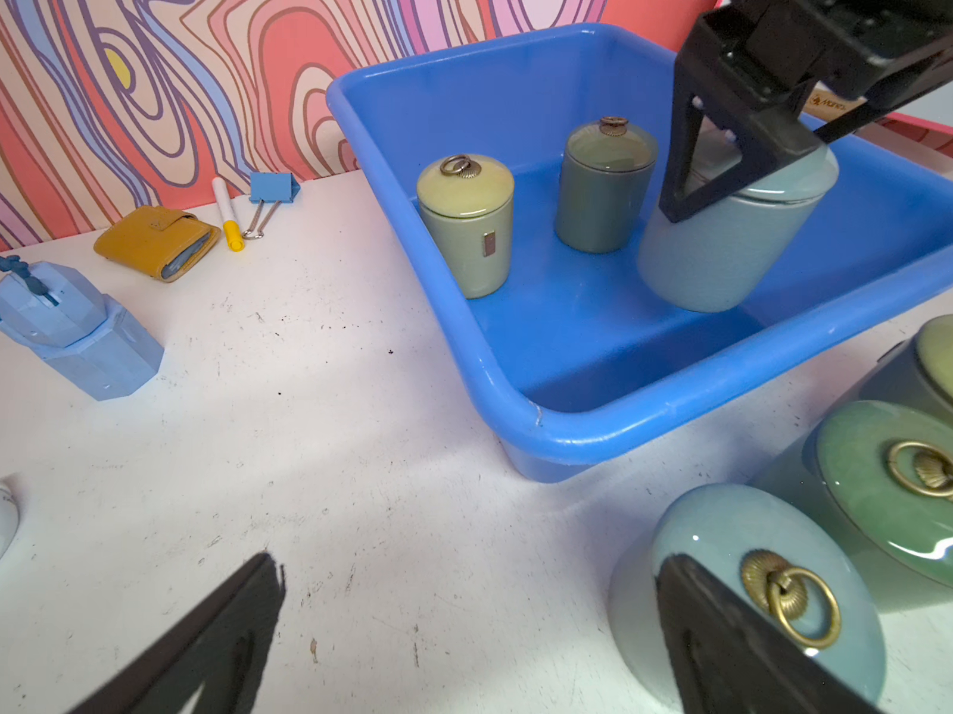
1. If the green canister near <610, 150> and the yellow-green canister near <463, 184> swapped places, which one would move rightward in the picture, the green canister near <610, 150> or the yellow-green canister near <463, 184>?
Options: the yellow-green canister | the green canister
the yellow-green canister
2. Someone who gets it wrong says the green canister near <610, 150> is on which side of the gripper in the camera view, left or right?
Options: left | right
left
